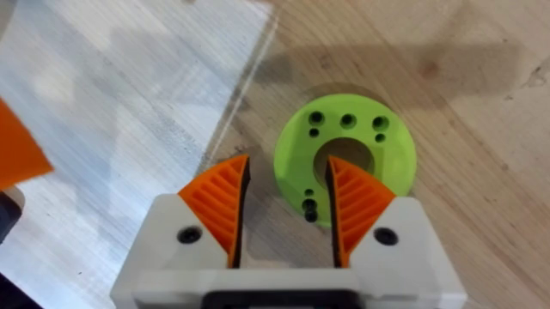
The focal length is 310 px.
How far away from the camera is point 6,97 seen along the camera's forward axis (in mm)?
239

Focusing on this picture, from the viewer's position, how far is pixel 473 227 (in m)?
0.217

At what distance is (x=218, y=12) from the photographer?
0.676 feet

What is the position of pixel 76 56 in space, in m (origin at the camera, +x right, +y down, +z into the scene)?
(-0.145, -0.067, 0.225)

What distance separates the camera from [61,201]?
0.252 meters

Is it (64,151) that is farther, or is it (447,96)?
(64,151)

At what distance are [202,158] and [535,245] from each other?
240 millimetres

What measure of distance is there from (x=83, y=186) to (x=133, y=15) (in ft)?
0.448

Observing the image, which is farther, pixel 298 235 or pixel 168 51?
pixel 298 235

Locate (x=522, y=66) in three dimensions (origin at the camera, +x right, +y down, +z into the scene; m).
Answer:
(0.149, -0.051, 0.192)

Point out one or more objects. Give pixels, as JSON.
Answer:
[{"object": "flat green ring", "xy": [378, 163]}]

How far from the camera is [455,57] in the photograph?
0.639 ft

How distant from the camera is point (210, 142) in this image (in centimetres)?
22.7

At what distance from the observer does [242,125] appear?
0.221 m

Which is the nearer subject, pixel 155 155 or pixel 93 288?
pixel 155 155

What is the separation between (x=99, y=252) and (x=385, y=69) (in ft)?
0.860

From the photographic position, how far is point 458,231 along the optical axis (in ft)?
0.717

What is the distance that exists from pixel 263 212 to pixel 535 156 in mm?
185
